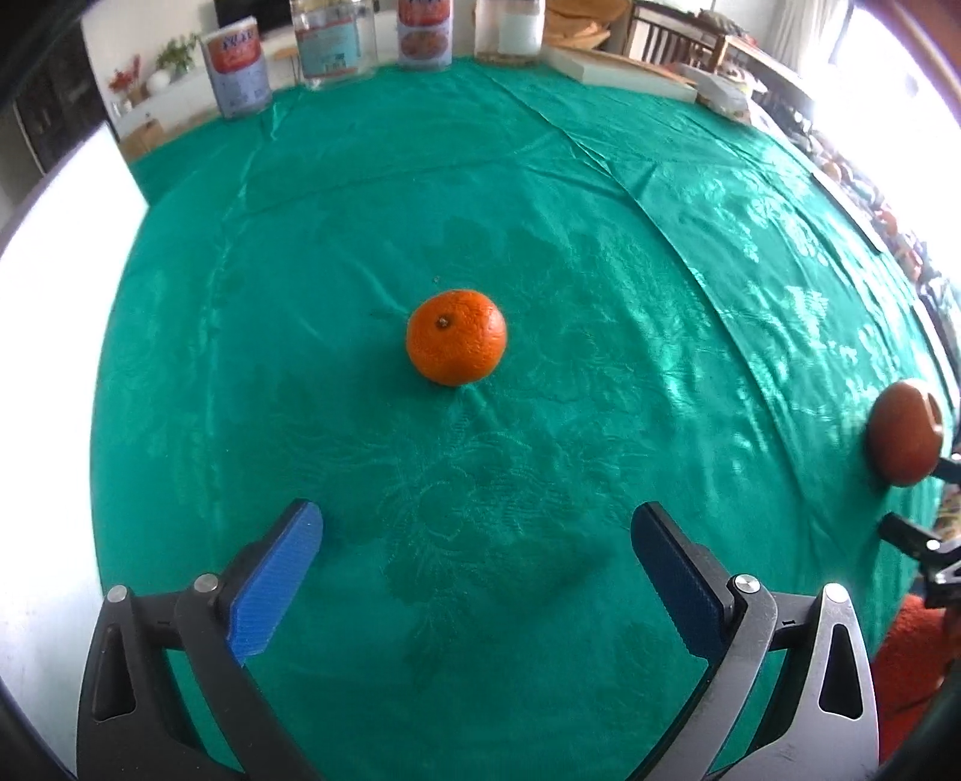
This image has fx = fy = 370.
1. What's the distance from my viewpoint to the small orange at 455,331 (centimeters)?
From the lens, the small orange at 455,331 is about 11.5 centimeters away.
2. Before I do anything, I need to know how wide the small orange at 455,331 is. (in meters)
In reality, the small orange at 455,331 is 0.033 meters wide.
